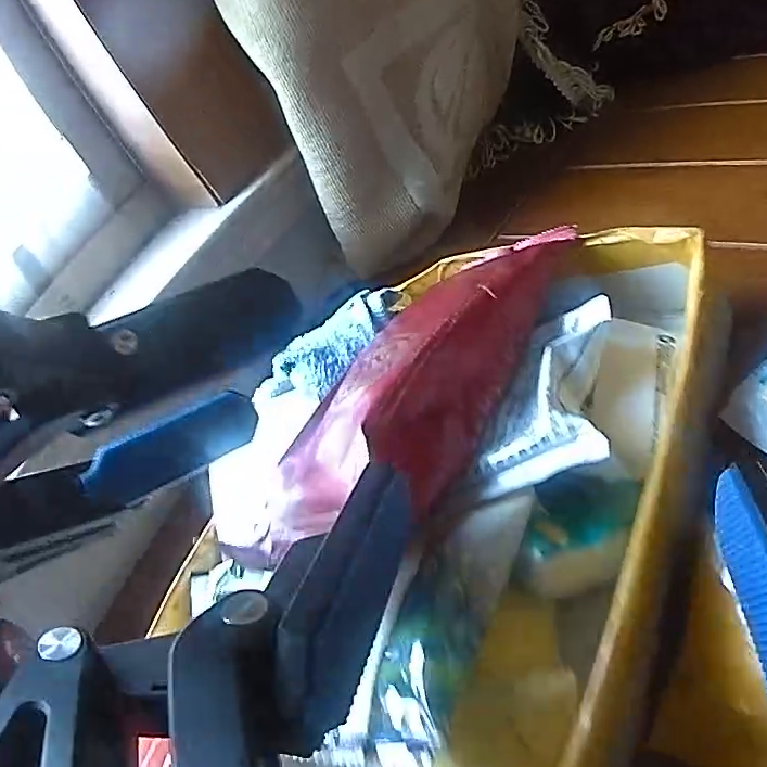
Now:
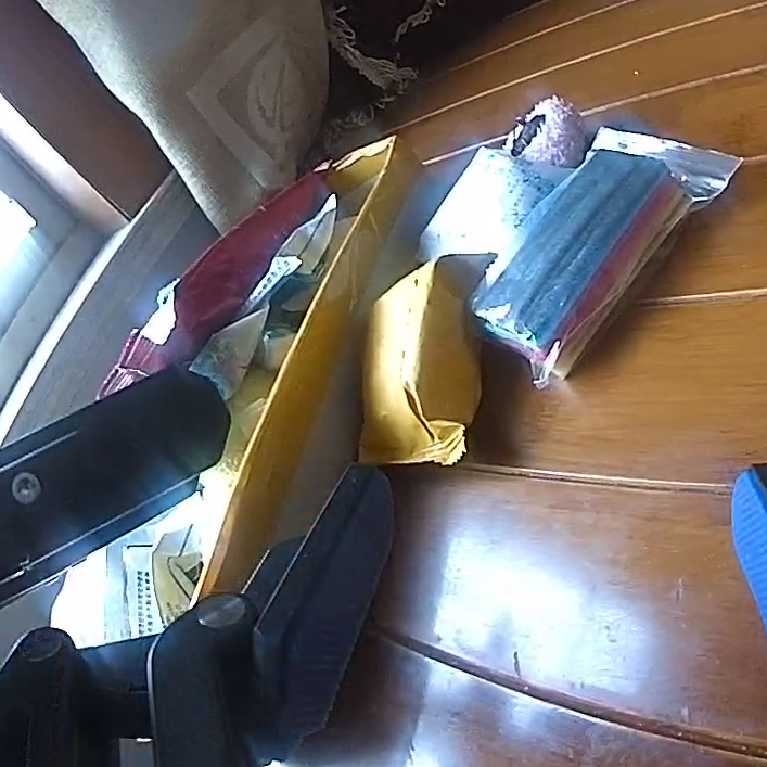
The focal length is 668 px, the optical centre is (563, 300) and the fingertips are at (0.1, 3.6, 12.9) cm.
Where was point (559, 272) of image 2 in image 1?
out of view
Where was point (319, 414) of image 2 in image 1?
[629, 692]
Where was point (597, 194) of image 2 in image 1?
out of view
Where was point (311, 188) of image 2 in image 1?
[549, 265]
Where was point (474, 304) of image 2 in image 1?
out of view
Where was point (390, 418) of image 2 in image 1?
[754, 722]
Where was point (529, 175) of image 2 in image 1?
out of view
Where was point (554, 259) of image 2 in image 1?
out of view
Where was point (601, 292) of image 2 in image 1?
out of view
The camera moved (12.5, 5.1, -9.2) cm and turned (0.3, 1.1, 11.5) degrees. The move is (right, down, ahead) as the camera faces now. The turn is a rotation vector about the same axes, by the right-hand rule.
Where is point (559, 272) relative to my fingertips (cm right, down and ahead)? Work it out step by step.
Same point in image 1: out of view, so can't triangulate
Depth by eye ≈ 21.7 cm
Right of the camera = (x − centre x) × depth ÷ focal length = (559 − 563) × 21.7 ÷ 668 = -0.1 cm
Down from the camera = (y − centre y) × depth ÷ focal length = (272 − 300) × 21.7 ÷ 668 = -0.9 cm
From the fingertips = (right, down, depth) − fingertips = (-0.1, -0.9, 21.7) − (0.1, 3.6, 12.9) = (-0.2, -4.5, 8.8) cm
Between the fingers? no
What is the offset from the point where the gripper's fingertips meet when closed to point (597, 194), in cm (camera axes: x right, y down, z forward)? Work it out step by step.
Same point in image 1: out of view, so can't triangulate
Depth by eye ≈ 23.0 cm
Right of the camera = (x − centre x) × depth ÷ focal length = (597 − 563) × 23.0 ÷ 668 = 1.2 cm
Down from the camera = (y − centre y) × depth ÷ focal length = (194 − 300) × 23.0 ÷ 668 = -3.6 cm
From the fingertips = (right, down, depth) − fingertips = (1.2, -3.6, 23.0) − (0.1, 3.6, 12.9) = (1.1, -7.2, 10.1) cm
Between the fingers? no
